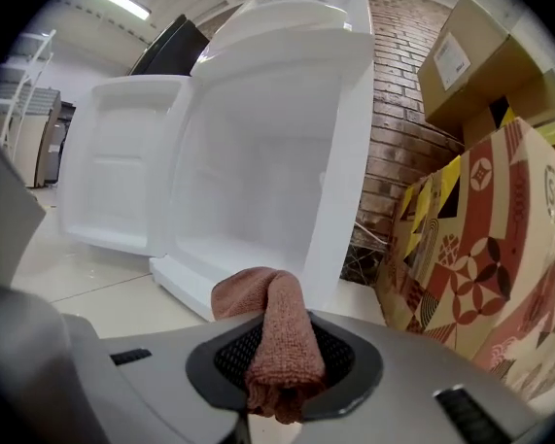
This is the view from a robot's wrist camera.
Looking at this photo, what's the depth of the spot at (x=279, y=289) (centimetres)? 10.0 cm
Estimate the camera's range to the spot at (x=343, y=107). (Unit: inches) 5.3 in
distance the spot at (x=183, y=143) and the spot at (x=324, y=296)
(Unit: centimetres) 32.6 cm
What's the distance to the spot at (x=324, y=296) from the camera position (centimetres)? 14.6 cm
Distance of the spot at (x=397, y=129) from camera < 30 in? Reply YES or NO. YES
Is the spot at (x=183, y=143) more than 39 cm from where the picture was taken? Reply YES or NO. NO
